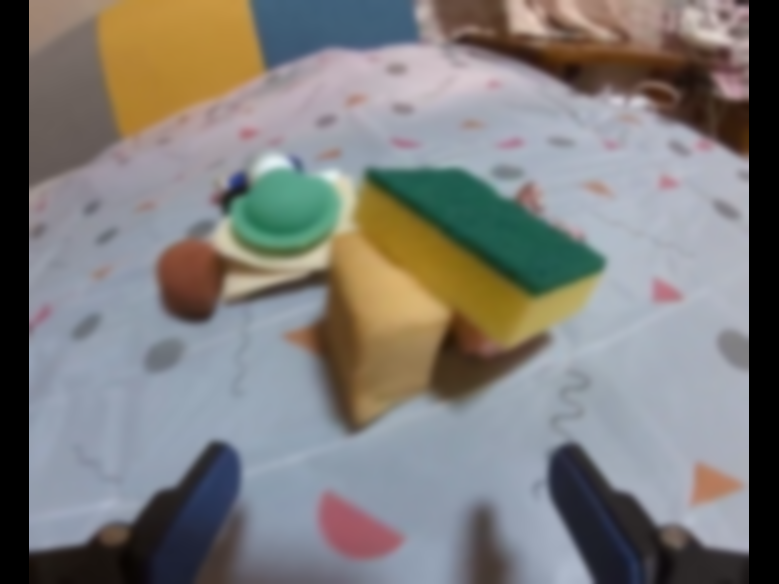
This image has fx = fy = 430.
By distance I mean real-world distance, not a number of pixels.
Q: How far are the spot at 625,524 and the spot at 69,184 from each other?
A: 802 mm.
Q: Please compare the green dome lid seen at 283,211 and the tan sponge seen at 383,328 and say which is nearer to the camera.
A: The tan sponge.
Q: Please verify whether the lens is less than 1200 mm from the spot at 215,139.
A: Yes.
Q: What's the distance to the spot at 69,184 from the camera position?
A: 554 mm.
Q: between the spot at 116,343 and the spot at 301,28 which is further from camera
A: The spot at 301,28.
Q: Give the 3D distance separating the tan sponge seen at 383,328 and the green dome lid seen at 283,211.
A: 143 mm.
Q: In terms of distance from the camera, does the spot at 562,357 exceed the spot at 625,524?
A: Yes.
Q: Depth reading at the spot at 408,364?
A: 175 mm.
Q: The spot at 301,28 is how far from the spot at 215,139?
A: 455 mm.
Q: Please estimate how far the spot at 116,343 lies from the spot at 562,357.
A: 289 mm.
